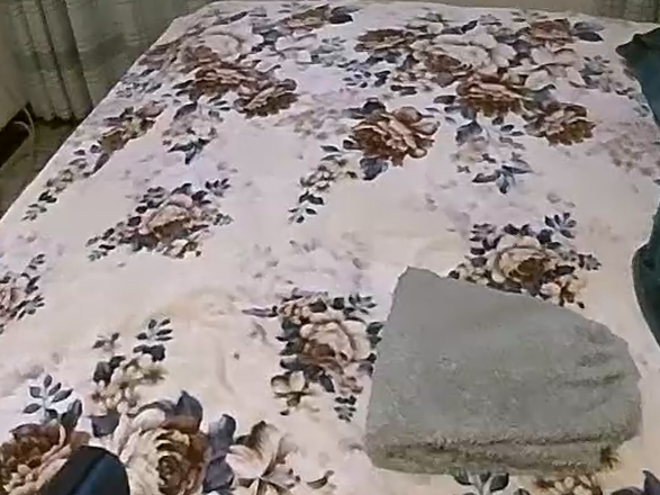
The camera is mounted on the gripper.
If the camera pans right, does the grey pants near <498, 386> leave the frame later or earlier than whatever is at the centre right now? later
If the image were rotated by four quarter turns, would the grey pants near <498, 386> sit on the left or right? right
